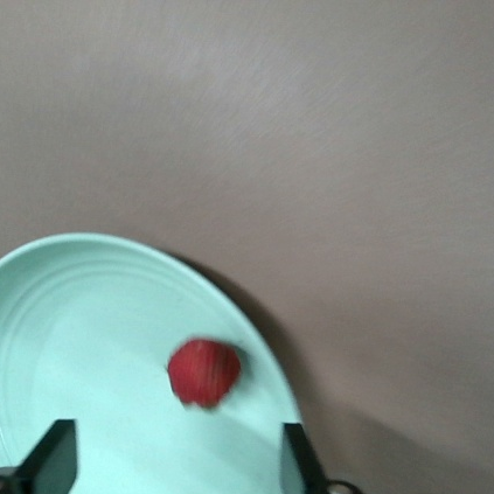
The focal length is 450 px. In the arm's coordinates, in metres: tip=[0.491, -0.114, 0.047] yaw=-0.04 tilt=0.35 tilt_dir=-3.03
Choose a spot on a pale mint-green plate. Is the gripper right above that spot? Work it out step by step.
Pale mint-green plate: at (69, 329)
Going straight down, the gripper lands at: (222, 403)
Gap right in the image: about -0.084 m
Gap up in the image: about 0.030 m
Image right, in the arm's axes = (cos(yaw), sin(yaw)) = (cos(-0.04), sin(-0.04)) = (0.999, -0.040)
Image up, in the arm's axes = (-sin(yaw), cos(yaw)) = (0.040, 0.999)
Move = gap right * image right + gap up * image up = -0.084 * (0.999, -0.040) + 0.030 * (0.040, 0.999) = (-0.083, 0.033) m
Target = tip + move = (0.491, -0.114) + (-0.083, 0.033) = (0.408, -0.081) m
Distance to move = sqrt((-0.083)^2 + 0.033^2) = 0.089 m
Lined up (within 0.02 m)? 0.089 >= 0.02, so no
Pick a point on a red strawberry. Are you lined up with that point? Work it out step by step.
Red strawberry: at (204, 367)
Going straight down, the gripper lands at: (222, 403)
Gap right in the image: about -0.001 m
Gap up in the image: about 0.024 m
Image right, in the arm's axes = (cos(yaw), sin(yaw)) = (cos(-0.04), sin(-0.04)) = (0.999, -0.040)
Image up, in the arm's axes = (-sin(yaw), cos(yaw)) = (0.040, 0.999)
Move = gap right * image right + gap up * image up = -0.001 * (0.999, -0.040) + 0.024 * (0.040, 0.999) = (0.000, 0.024) m
Target = tip + move = (0.491, -0.114) + (0.000, 0.024) = (0.491, -0.090) m
Distance to move = sqrt(0.000^2 + 0.024^2) = 0.024 m
Lined up (within 0.02 m)? 0.024 >= 0.02, so no
